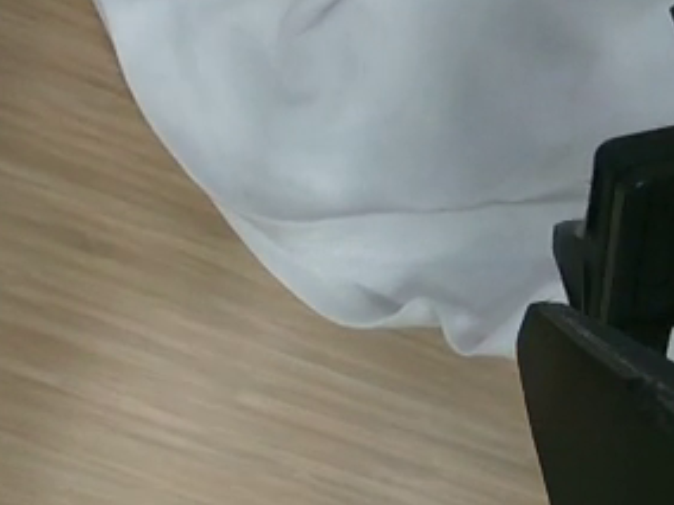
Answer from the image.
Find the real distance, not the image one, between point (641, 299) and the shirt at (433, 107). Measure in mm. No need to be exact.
151
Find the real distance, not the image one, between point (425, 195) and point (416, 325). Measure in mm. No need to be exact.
51
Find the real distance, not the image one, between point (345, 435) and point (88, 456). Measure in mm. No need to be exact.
97
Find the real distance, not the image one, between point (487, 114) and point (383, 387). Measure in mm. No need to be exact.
113
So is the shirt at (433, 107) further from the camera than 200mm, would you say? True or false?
True
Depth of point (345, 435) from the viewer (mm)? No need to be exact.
365
